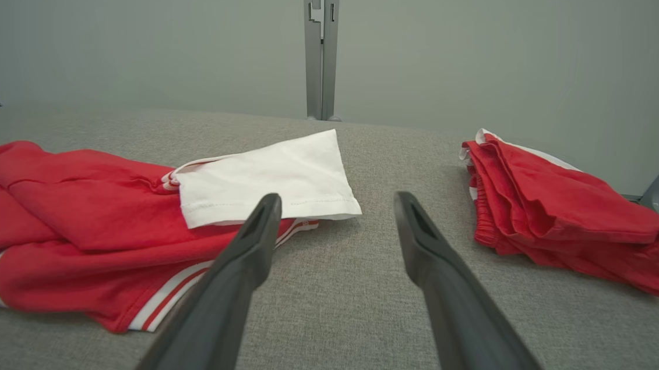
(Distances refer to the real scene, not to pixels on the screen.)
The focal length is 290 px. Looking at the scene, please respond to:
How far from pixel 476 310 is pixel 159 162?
1.070ft

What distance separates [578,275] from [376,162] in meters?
0.202

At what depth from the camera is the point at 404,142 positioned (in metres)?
0.381

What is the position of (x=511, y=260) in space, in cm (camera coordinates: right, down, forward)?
(14.4, 6.0, 22.7)

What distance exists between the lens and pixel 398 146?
0.366 meters

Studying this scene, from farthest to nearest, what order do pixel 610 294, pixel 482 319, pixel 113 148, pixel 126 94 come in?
pixel 126 94, pixel 113 148, pixel 610 294, pixel 482 319

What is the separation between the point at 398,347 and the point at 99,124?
0.450 m

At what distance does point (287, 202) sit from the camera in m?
0.209

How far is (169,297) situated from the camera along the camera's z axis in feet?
0.598

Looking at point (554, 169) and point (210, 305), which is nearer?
point (210, 305)

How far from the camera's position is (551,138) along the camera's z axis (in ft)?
2.311

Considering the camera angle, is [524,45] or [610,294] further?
[524,45]

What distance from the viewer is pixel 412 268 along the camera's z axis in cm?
8.7

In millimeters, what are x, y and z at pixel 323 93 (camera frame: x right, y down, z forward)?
(-15, -222, 687)

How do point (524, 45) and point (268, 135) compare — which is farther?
point (524, 45)

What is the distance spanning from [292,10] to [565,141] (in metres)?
0.726

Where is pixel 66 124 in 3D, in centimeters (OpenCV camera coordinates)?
(-36.3, -8.3, 37.9)

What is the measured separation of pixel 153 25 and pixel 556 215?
0.781 meters

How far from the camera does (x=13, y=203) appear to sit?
6.98 inches

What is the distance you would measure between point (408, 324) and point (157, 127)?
37.9 cm

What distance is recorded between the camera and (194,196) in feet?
0.618

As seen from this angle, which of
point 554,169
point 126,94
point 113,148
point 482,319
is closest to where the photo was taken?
point 482,319

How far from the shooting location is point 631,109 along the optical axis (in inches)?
25.11
